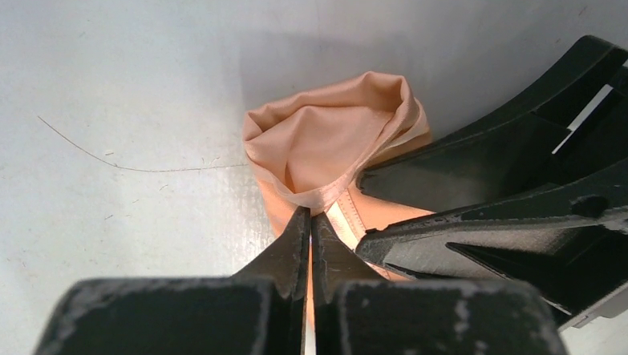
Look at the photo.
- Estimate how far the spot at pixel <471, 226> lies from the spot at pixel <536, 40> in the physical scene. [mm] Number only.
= 102
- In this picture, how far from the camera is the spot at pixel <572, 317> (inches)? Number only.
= 5.0
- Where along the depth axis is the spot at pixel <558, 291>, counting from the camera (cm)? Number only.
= 12.9
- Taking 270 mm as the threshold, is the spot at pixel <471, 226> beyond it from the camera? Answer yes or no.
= No.
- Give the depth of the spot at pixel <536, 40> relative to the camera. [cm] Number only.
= 16.0
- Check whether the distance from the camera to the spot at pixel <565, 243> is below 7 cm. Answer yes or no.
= No.
